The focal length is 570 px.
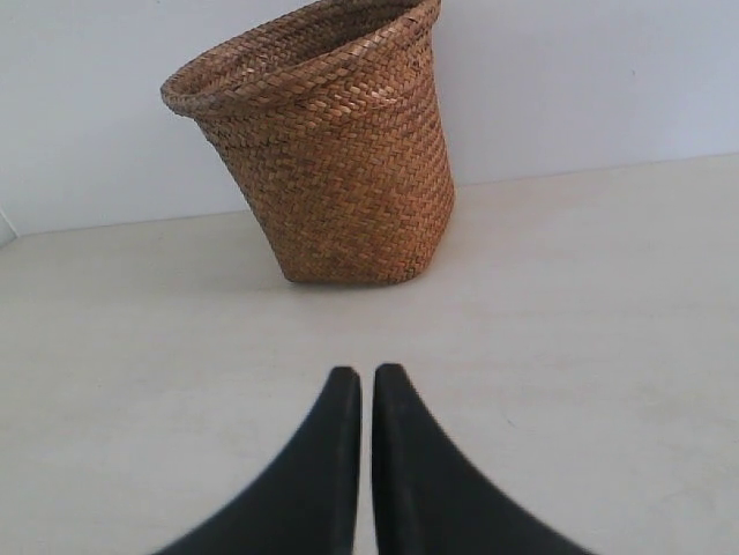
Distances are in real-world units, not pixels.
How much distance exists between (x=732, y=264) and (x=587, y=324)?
123 millimetres

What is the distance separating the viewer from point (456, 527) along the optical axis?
0.064 m

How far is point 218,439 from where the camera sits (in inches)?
17.85

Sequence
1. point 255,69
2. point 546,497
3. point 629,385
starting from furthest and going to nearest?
point 255,69 → point 629,385 → point 546,497

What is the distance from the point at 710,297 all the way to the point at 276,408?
0.341 m

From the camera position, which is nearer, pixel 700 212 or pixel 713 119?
pixel 700 212

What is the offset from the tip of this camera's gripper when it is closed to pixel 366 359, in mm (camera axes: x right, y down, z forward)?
(-1, 56, 360)

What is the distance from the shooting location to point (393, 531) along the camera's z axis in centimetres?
6.9

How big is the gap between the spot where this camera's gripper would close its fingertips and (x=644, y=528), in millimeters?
256

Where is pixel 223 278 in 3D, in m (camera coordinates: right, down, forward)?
(-0.174, 0.028, 0.687)

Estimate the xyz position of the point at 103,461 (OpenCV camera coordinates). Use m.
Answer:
(-0.218, 0.171, 0.473)

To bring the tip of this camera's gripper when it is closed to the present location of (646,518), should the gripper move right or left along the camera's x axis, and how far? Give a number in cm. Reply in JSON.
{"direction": "right", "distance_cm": 14.8}

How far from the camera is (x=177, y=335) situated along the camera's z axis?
1.988ft

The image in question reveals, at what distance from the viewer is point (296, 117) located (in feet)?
1.449

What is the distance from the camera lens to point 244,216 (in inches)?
32.55

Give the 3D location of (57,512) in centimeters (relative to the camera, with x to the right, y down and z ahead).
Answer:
(-23.8, 19.7, 43.9)

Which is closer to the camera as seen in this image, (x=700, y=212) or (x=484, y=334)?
(x=484, y=334)

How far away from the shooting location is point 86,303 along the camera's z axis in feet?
2.428

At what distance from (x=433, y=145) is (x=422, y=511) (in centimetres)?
48.5

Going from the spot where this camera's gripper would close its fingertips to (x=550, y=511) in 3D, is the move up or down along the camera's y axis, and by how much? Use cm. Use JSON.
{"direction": "down", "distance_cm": 11.2}

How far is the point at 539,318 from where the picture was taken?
1.503 ft

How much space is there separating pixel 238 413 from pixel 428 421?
0.410 m

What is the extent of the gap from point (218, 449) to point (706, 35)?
0.555 m

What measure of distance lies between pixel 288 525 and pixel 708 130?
63.1cm

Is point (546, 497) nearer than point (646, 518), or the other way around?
point (646, 518)

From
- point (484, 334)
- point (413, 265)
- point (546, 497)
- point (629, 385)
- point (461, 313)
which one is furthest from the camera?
point (413, 265)

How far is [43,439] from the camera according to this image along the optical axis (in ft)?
1.712
